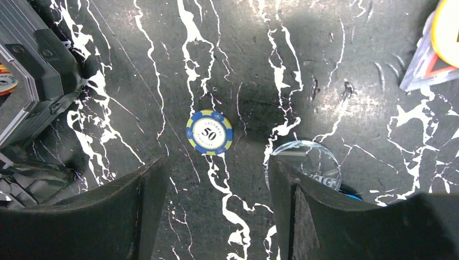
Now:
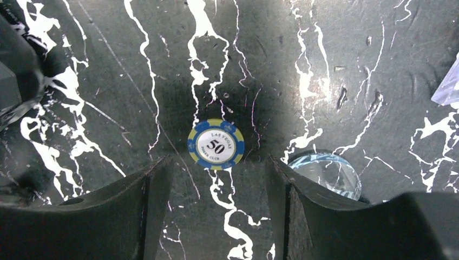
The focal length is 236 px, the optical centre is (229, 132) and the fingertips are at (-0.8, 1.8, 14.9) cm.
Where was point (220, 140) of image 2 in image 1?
[212, 128]
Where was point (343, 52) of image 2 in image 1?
[309, 47]
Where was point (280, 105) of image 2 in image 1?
[259, 96]
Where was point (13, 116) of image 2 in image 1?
[59, 107]
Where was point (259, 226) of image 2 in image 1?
[253, 212]
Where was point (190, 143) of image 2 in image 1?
[188, 130]
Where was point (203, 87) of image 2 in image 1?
[196, 82]
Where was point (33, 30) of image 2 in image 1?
[76, 44]
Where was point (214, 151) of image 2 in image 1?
[208, 138]
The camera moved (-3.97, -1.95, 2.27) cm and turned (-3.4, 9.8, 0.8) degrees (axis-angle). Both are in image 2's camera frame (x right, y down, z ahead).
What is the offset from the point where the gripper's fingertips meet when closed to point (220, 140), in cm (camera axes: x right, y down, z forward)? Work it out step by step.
Same point in image 1: (212, 128)
Lens distortion: small
With the camera's turn undone = (212, 128) rotated by (3.4, -9.8, -0.8) degrees = (170, 114)
Shift in x = 170 - 220 = -50 px
Pixels from centre = 170 - 229 = -59 px
Depth = (focal length · move right - pixels from centre · move ahead) / shift = (236 · (-3.97) - (-59) · 2.27) / (-50) = (-936.92 - (-133.93)) / (-50) = -802.99 / (-50) = 16.1 cm
Right of the camera = (x - centre x) · depth / focal length = (220 - 229) · 16.1 / 236 = -0.6 cm
Down from the camera = (y - centre y) · depth / focal length = (140 - 132) · 16.1 / 236 = 0.5 cm
From the fingertips = (right, down, depth) - fingertips = (-0.6, 0.5, 16.1) - (-0.8, 1.8, 14.9) = (0.2, -1.3, 1.2) cm
Between the fingers? no
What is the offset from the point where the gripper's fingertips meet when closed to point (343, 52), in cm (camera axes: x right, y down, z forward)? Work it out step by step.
Same point in image 1: (309, 47)
Lens distortion: small
With the camera's turn undone = (309, 47) rotated by (3.4, -9.8, -0.8) degrees = (266, 34)
Shift in x = 266 - 343 = -77 px
Pixels from centre = 266 - 229 = 37 px
Depth = (focal length · move right - pixels from centre · move ahead) / shift = (236 · (-3.97) - 37 · 2.27) / (-77) = (-936.92 - 83.99) / (-77) = -1020.91 / (-77) = 13.3 cm
Right of the camera = (x - centre x) · depth / focal length = (343 - 229) · 13.3 / 236 = 6.4 cm
Down from the camera = (y - centre y) · depth / focal length = (52 - 132) · 13.3 / 236 = -4.5 cm
From the fingertips = (right, down, depth) - fingertips = (6.4, -4.5, 13.3) - (-0.8, 1.8, 14.9) = (7.2, -6.3, -1.6) cm
Between the fingers? no
